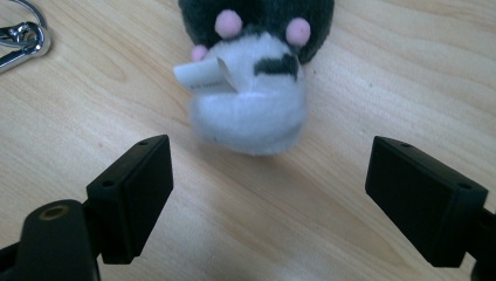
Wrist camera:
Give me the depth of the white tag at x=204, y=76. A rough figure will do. From where the picture was taken, the white tag at x=204, y=76 is about 3 inches away.
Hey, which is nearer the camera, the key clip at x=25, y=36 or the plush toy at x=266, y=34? Between the plush toy at x=266, y=34 and the key clip at x=25, y=36, the nearer to the camera turns out to be the plush toy.
